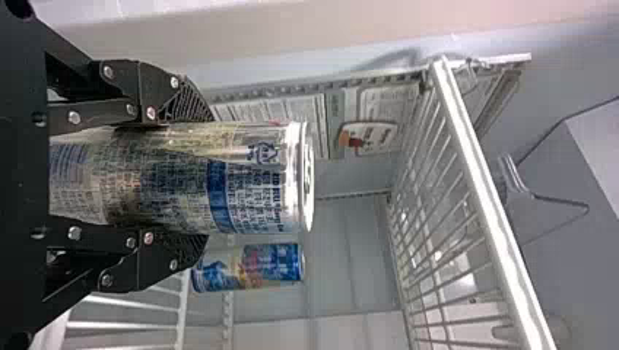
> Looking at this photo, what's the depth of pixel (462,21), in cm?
Around 26.1 cm
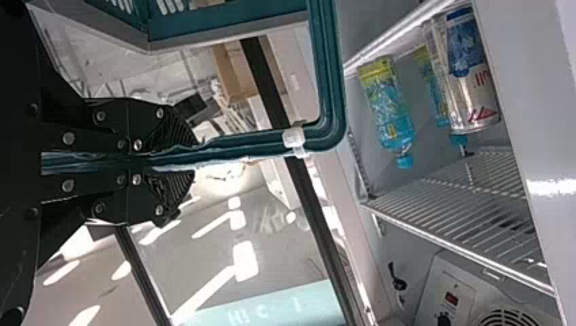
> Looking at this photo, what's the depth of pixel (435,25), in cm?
Around 32.1 cm
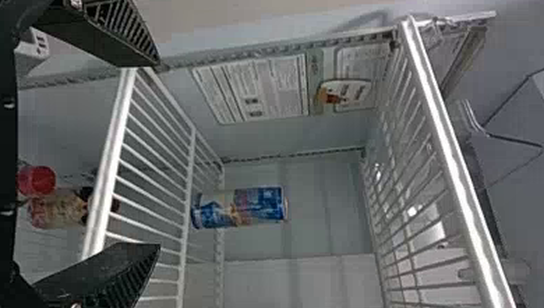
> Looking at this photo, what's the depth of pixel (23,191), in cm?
Around 35.4 cm
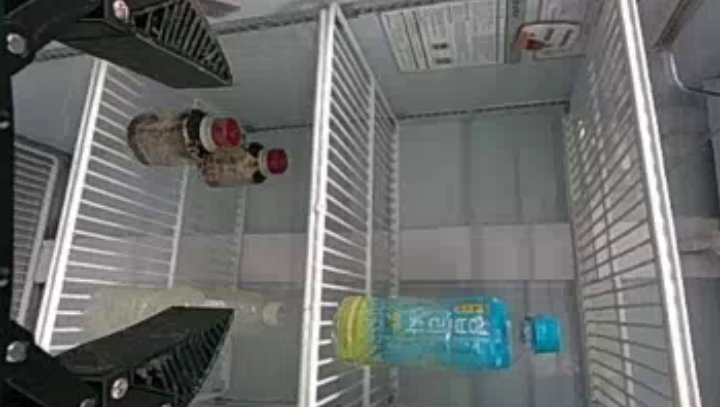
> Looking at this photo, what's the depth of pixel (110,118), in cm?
Around 55.4 cm
